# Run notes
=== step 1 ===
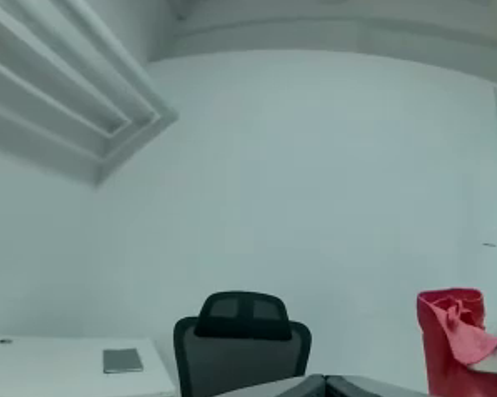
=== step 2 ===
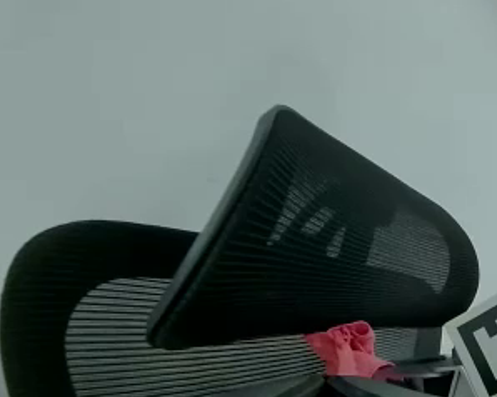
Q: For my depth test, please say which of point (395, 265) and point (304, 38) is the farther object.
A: Point (304, 38).
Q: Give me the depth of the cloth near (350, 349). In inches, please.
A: 7.7 inches.
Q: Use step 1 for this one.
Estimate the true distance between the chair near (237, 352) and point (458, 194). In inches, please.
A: 51.5 inches.
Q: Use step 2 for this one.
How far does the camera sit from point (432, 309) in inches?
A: 9.0 inches.
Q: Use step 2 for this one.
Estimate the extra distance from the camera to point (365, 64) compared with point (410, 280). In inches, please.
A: 13.9 inches.
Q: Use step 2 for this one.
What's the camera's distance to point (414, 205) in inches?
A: 9.6 inches.
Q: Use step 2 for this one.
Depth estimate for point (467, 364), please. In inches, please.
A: 3.7 inches.
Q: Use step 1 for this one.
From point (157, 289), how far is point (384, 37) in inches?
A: 86.7 inches.
